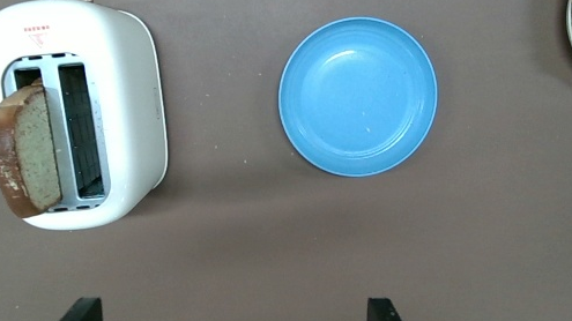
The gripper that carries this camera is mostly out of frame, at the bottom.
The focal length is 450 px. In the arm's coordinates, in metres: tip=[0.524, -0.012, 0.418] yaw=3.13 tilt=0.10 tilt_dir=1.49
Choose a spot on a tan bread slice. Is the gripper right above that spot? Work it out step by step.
Tan bread slice: at (21, 139)
Going straight down, the gripper lands at: (259, 124)
Offset right in the picture ≈ -0.190 m
Offset up in the picture ≈ 0.027 m (as if seen from straight overhead; perspective puts the point's pixel below the landing spot)
Picture right, in the arm's axes = (cos(yaw), sin(yaw)) = (cos(3.13), sin(3.13)) = (-1.000, 0.012)
Picture up, in the arm's axes = (-sin(yaw), cos(yaw)) = (-0.012, -1.000)
Move = offset right × picture right + offset up × picture up = -0.190 × (-1.000, 0.012) + 0.027 × (-0.012, -1.000) = (0.190, -0.029) m
Target = tip + move = (0.524, -0.012) + (0.190, -0.029) = (0.714, -0.041) m
Length of the move = √(0.190² + (-0.029)²) = 0.192 m
Lined up (within 0.02 m)? 0.192 ≥ 0.02, so no
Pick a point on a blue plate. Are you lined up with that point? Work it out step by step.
Blue plate: at (357, 89)
Going straight down, the gripper lands at: (259, 124)
Offset right in the picture ≈ 0.127 m
Offset up in the picture ≈ 0.042 m
Picture right, in the arm's axes = (cos(yaw), sin(yaw)) = (cos(3.13), sin(3.13)) = (-1.000, 0.012)
Picture up, in the arm's axes = (-sin(yaw), cos(yaw)) = (-0.012, -1.000)
Move = offset right × picture right + offset up × picture up = 0.127 × (-1.000, 0.012) + 0.042 × (-0.012, -1.000) = (-0.128, -0.040) m
Target = tip + move = (0.524, -0.012) + (-0.128, -0.040) = (0.396, -0.052) m
Length of the move = √((-0.128)² + (-0.040)²) = 0.134 m
Lined up (within 0.02 m)? 0.134 ≥ 0.02, so no
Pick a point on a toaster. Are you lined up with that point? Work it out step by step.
Toaster: at (90, 51)
Going straight down, the gripper lands at: (259, 124)
Offset right in the picture ≈ -0.150 m
Offset up in the picture ≈ 0.096 m
Picture right, in the arm's axes = (cos(yaw), sin(yaw)) = (cos(3.13), sin(3.13)) = (-1.000, 0.012)
Picture up, in the arm's axes = (-sin(yaw), cos(yaw)) = (-0.012, -1.000)
Move = offset right × picture right + offset up × picture up = -0.150 × (-1.000, 0.012) + 0.096 × (-0.012, -1.000) = (0.149, -0.098) m
Target = tip + move = (0.524, -0.012) + (0.149, -0.098) = (0.673, -0.110) m
Length of the move = √(0.149² + (-0.098)²) = 0.178 m
Lined up (within 0.02 m)? 0.178 ≥ 0.02, so no
